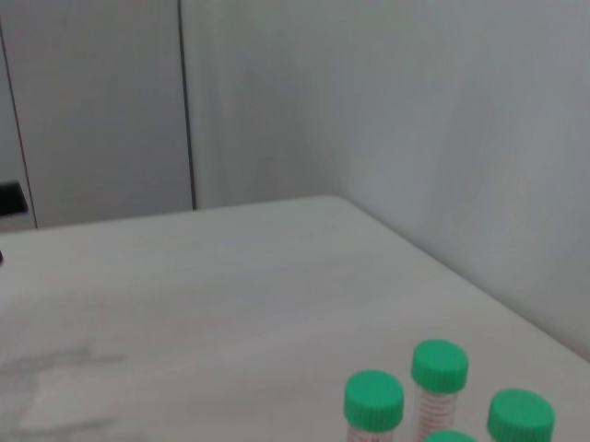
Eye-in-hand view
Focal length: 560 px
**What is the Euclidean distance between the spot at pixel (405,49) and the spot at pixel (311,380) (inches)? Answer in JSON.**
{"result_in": 14}

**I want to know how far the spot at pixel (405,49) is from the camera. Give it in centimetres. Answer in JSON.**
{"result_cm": 57}

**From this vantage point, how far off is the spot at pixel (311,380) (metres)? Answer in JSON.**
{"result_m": 0.39}

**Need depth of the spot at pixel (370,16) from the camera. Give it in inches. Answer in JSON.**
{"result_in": 24}

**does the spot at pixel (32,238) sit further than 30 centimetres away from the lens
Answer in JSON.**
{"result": true}

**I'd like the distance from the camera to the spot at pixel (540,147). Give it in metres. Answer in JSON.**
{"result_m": 0.44}

